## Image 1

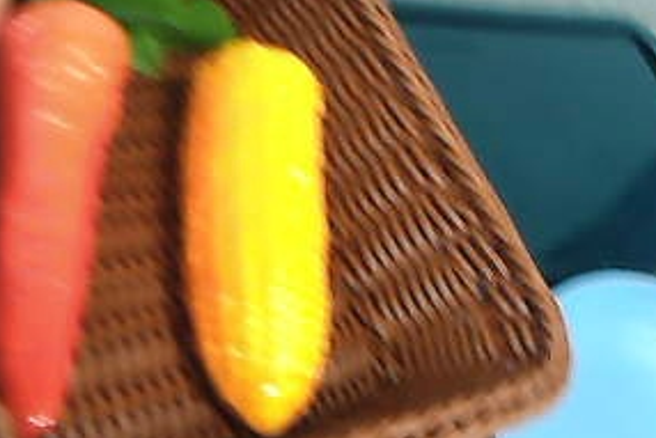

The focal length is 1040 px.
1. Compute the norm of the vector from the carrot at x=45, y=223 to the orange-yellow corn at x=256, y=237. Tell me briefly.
~5.9 centimetres
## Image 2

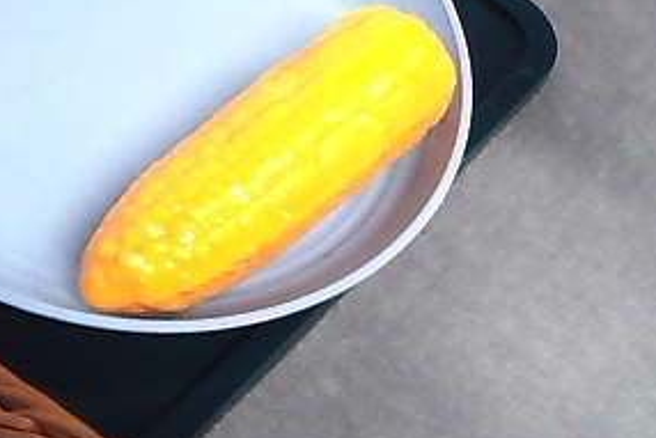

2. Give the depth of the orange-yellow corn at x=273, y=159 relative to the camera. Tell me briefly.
I'd estimate 30.0 centimetres.
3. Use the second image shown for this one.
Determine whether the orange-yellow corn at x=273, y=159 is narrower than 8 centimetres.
Yes.
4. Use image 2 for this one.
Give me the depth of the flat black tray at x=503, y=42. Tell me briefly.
Maybe 40.5 centimetres.
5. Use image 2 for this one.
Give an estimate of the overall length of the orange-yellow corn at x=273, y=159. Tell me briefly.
Probably 13.7 centimetres.
